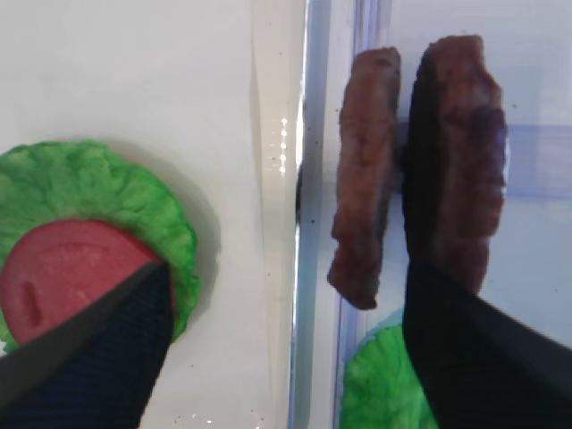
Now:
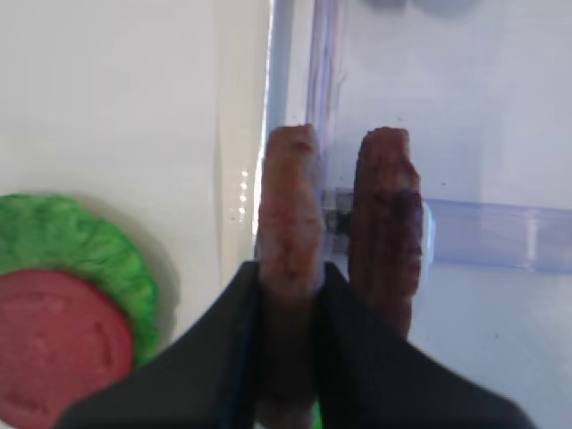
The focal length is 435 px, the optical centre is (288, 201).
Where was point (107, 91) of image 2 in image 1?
[130, 23]
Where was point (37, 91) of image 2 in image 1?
[58, 29]
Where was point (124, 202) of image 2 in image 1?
[157, 146]
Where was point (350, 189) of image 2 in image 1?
[404, 119]
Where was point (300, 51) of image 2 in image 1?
out of view
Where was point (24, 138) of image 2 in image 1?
[49, 81]
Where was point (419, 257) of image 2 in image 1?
[501, 189]
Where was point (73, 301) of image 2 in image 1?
[112, 251]
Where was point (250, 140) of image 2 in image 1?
[289, 71]
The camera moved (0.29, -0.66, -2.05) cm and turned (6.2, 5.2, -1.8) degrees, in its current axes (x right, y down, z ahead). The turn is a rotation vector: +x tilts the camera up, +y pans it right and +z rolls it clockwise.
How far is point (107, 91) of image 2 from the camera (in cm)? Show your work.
Match in image 1: (130, 23)
Lens distortion: small
Corrected for the turn = (130, 23) rotated by (-6.2, -5.2, 1.8) degrees = (96, 65)
Parallax in y = 65 - 91 = -26 px
Pixels from centre = 65 - 201 = -136 px
Depth = (focal length * move down - pixels from centre * move ahead) / parallax = (435 * (-0.66) - (-136) * (-2.05)) / (-26) = (-287.1 - 278.8) / (-26) = -565.9 / (-26) = 21.8 cm
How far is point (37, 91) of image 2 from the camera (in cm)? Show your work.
Match in image 1: (58, 29)
Lens distortion: small
Corrected for the turn = (58, 29) rotated by (-6.2, -5.2, 1.8) degrees = (20, 66)
Parallax in y = 66 - 91 = -25 px
Pixels from centre = 66 - 201 = -135 px
Depth = (focal length * move down - pixels from centre * move ahead) / parallax = (435 * (-0.66) - (-135) * (-2.05)) / (-25) = (-287.1 - 276.75) / (-25) = -563.85 / (-25) = 22.6 cm
